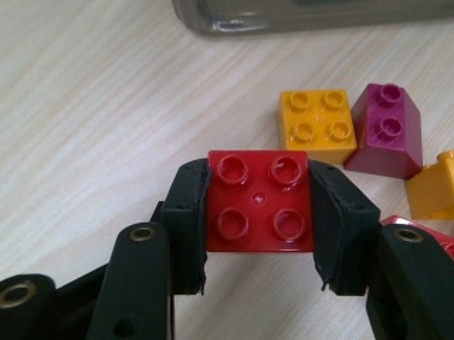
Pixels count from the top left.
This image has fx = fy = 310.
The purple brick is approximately 1.2 inches in width.
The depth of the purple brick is 5.2 inches.
